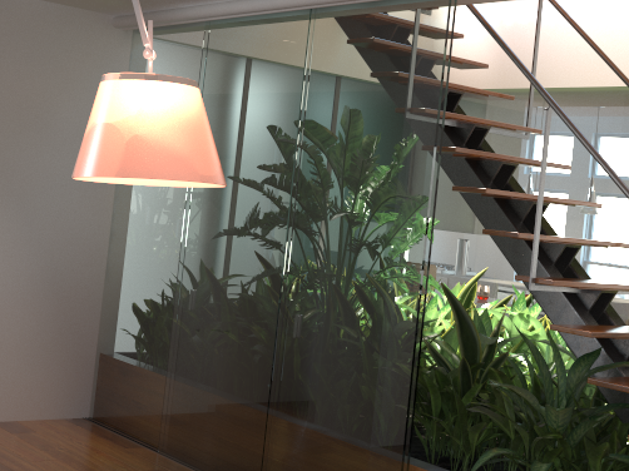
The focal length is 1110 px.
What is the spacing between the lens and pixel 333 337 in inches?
190

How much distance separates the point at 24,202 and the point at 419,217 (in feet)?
8.87

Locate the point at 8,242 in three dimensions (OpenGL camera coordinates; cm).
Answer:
(-169, -3, -621)

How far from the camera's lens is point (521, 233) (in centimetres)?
438

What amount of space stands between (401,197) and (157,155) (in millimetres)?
2239

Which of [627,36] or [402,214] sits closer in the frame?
[402,214]

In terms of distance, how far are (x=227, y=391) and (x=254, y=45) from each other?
1695mm

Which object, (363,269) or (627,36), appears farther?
(627,36)

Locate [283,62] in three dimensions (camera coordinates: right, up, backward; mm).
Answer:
(-146, 828, -5265)

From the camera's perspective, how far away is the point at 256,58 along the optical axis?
5450 millimetres

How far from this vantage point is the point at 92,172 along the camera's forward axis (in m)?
2.44

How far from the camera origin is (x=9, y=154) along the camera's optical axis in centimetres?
616

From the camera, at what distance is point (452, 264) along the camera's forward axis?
305 inches

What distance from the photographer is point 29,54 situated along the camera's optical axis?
6175 millimetres

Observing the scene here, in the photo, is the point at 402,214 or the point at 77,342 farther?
the point at 77,342

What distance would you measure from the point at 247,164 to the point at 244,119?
23 centimetres

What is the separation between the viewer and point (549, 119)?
427 cm

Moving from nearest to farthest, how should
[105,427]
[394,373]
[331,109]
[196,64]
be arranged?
[394,373]
[331,109]
[196,64]
[105,427]

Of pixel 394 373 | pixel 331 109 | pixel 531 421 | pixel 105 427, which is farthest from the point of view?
pixel 105 427

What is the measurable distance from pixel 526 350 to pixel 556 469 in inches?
68.6

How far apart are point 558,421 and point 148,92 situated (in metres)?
2.25

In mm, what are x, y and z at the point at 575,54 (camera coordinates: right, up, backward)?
(1627, 1127, -6812)

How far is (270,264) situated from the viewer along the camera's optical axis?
524 cm
